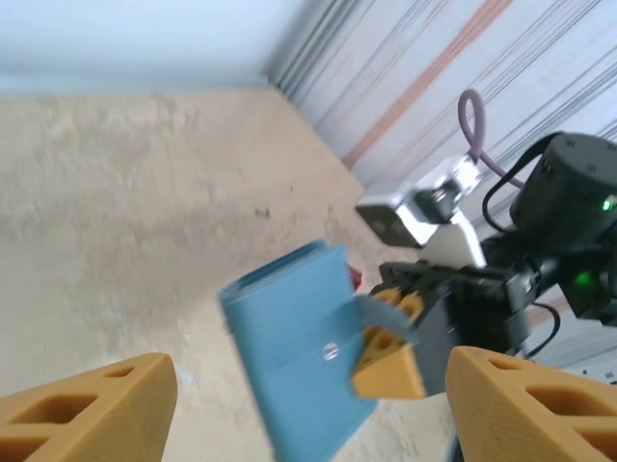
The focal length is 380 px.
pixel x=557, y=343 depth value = 78.0 cm.
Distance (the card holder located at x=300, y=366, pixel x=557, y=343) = 81.6 cm.
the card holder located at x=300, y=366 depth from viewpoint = 18.7 cm.
